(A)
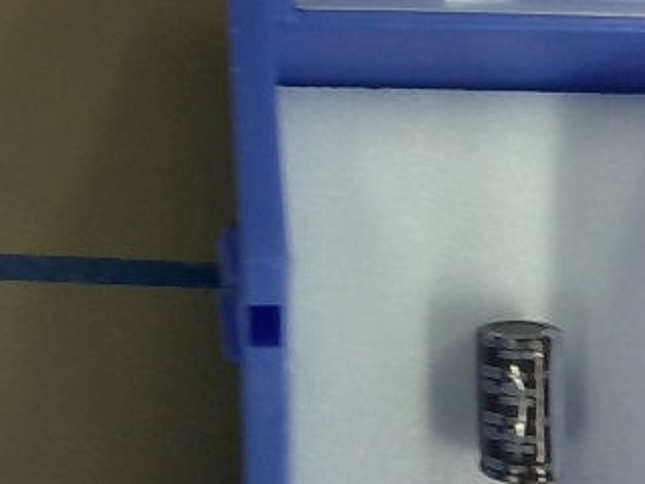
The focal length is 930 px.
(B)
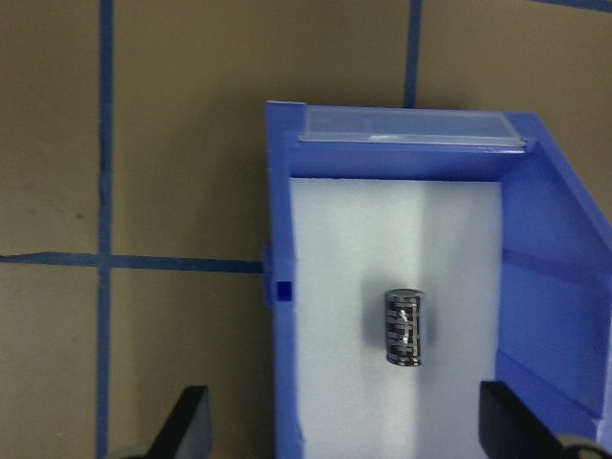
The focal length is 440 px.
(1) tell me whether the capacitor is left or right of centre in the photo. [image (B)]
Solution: right
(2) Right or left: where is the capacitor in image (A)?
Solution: right
